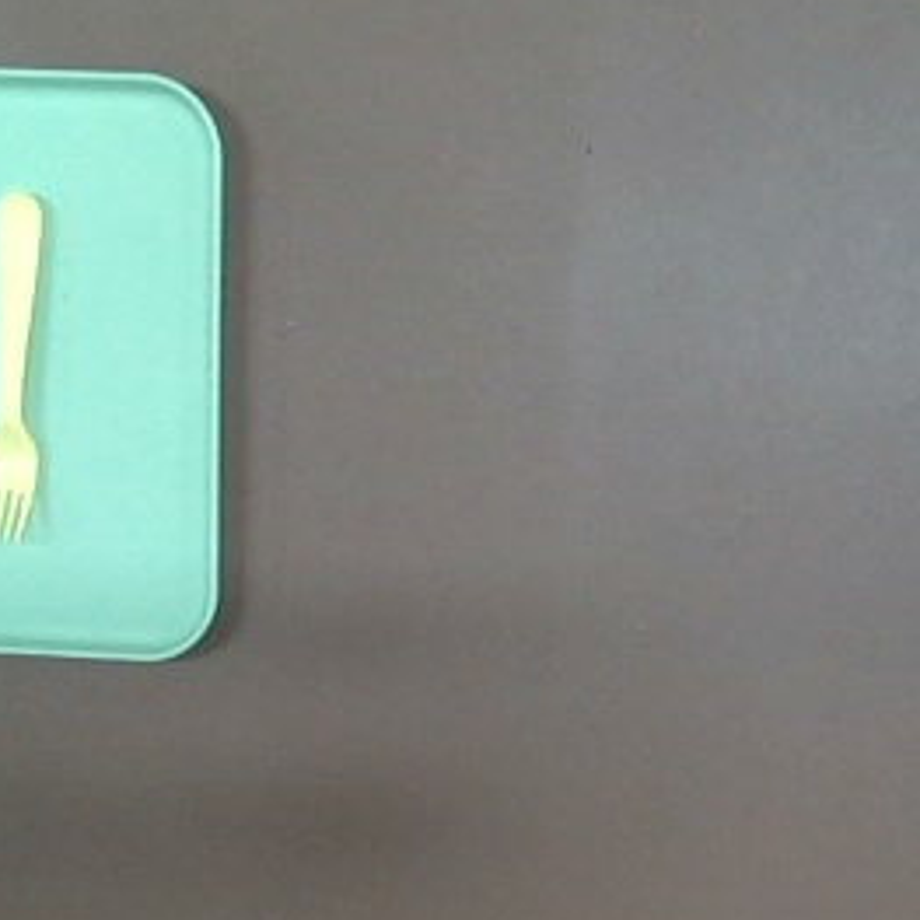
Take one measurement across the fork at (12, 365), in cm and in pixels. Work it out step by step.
True span ≈ 16.1 cm
Endpoints: (8, 540), (17, 191)
Span in pixels = √((17 − 8)² + (540 − 191)²) = 349 px
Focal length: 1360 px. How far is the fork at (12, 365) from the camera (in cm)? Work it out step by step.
Depth = focal length × true span / span in pixels = 1360 × 16.1 / 349 = 62.7 cm
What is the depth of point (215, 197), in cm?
61.2
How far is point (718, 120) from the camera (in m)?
0.599
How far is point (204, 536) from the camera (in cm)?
63.9
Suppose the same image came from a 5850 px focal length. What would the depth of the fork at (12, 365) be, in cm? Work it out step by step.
Depth = focal length × true span / span in pixels = 5850 × 16.1 / 349 = 269.9 cm
